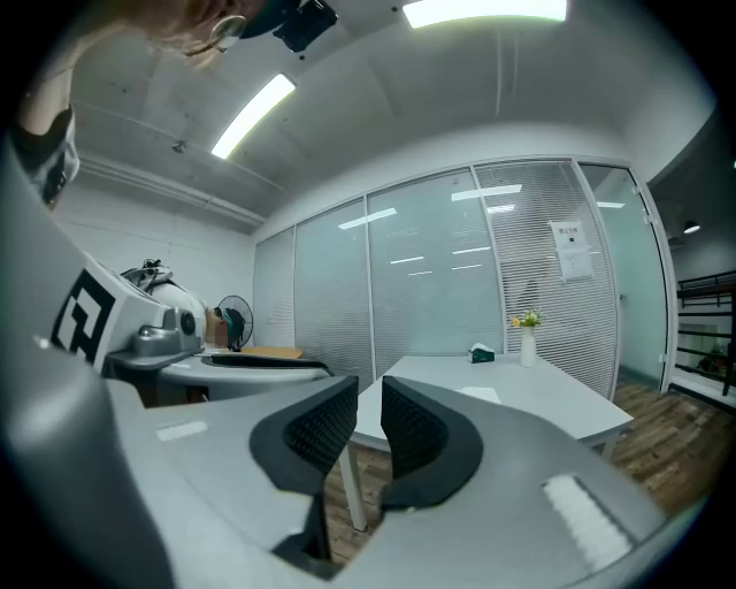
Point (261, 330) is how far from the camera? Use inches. 91.4 in
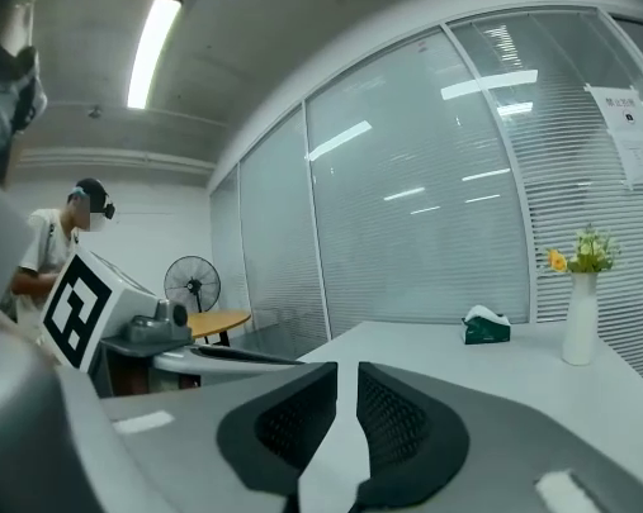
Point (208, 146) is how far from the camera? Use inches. 109.4 in
